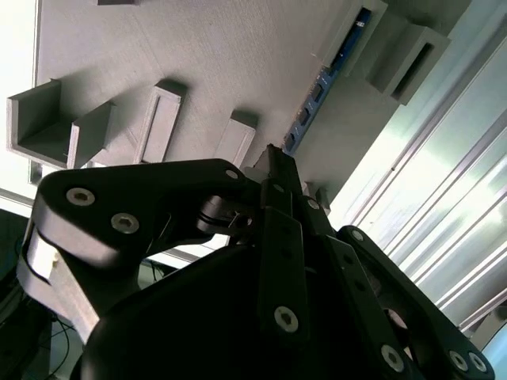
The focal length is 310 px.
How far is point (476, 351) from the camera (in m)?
0.084
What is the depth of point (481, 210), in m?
0.230
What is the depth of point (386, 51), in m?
0.169
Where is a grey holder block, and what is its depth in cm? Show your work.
Pixel: (168, 94)
Endpoints: (144, 119), (173, 128)
Span in pixels = √((173 − 144)² + (128 − 119)²) = 30 px
True span ≈ 1.7 cm
Depth = focal length × true span ÷ span in pixels = 310 × 1.7 ÷ 30 = 17.6 cm
